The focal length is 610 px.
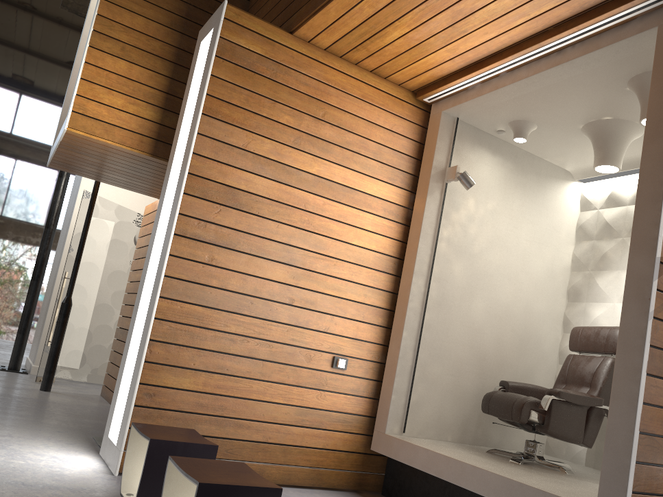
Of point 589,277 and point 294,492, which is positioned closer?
point 294,492

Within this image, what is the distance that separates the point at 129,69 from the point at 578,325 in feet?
13.9

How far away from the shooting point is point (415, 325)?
4460mm

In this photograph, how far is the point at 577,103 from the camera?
164 inches

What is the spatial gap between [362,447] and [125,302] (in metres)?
3.77

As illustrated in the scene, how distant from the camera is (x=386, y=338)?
4.54 metres

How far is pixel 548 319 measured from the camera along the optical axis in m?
5.15

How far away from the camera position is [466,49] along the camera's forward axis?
13.3ft

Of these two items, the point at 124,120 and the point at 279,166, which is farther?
the point at 124,120

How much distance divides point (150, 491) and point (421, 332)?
2.30m

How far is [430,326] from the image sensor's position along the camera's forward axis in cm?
453

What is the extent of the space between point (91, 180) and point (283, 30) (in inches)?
189

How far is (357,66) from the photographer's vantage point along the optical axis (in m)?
4.56

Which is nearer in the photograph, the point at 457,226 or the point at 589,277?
the point at 457,226

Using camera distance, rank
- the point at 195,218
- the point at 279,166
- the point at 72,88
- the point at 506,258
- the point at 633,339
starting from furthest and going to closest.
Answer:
the point at 72,88, the point at 506,258, the point at 279,166, the point at 195,218, the point at 633,339

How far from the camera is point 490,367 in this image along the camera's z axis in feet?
15.7

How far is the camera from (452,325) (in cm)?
464

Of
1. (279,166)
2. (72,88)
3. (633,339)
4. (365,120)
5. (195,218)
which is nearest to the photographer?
(633,339)

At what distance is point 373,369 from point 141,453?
6.10 ft

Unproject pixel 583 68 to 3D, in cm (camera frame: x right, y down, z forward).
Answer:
(153, -109, 374)

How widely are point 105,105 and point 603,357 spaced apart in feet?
13.8

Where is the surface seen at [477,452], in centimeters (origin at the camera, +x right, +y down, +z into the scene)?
(102, 143, 419)

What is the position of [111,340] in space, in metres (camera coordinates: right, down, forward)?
(-2.88, 1.20, 7.90)
